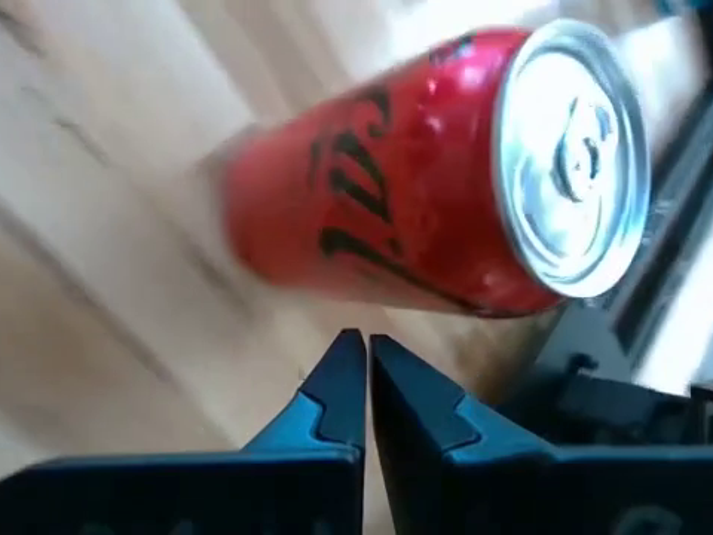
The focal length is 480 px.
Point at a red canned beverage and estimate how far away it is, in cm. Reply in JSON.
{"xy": [446, 193], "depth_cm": 9.1}
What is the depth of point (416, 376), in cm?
8.0
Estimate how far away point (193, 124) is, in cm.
17.6
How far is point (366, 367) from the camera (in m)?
0.09
